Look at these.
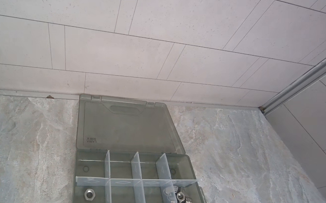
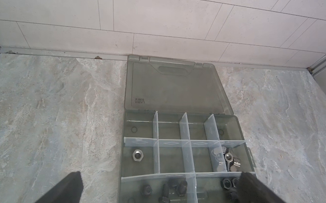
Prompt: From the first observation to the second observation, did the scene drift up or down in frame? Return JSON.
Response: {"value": "up"}

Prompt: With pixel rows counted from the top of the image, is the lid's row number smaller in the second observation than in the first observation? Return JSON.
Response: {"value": "yes"}

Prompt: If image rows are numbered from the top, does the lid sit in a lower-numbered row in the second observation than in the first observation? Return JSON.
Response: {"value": "yes"}

